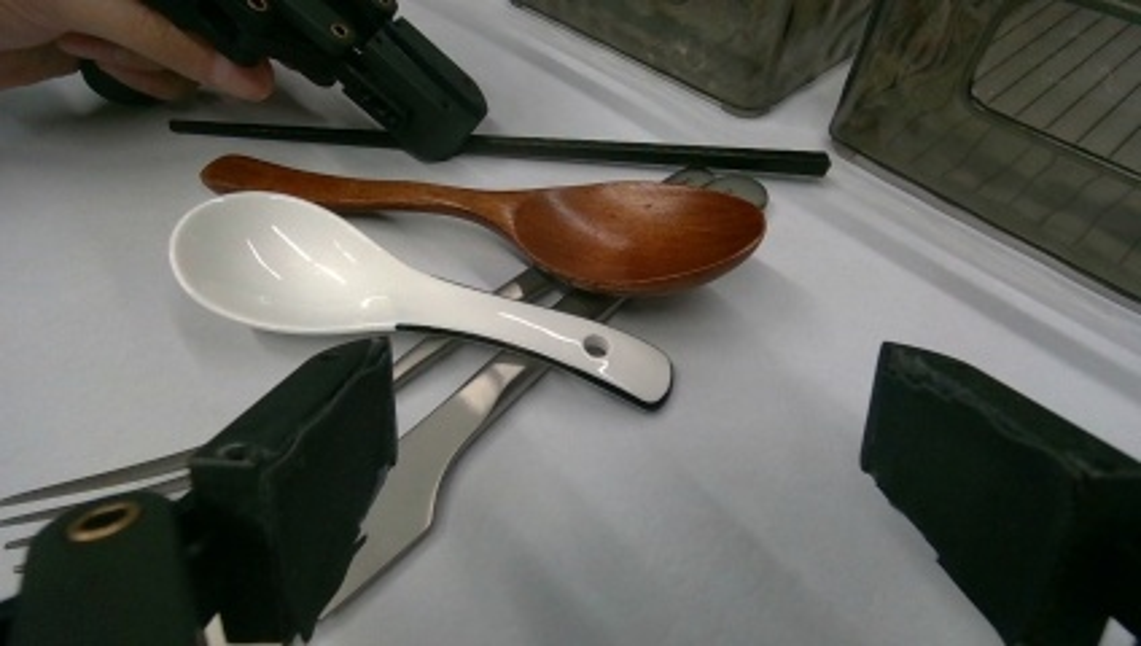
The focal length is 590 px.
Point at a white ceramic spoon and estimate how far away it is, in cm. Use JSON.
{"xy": [297, 270], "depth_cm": 15.8}
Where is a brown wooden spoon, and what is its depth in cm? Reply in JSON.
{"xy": [606, 227], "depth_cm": 15.3}
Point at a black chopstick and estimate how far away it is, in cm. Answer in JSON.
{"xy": [633, 152], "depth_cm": 19.5}
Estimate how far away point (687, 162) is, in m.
0.19
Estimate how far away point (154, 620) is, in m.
0.04
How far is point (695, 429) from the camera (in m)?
0.14
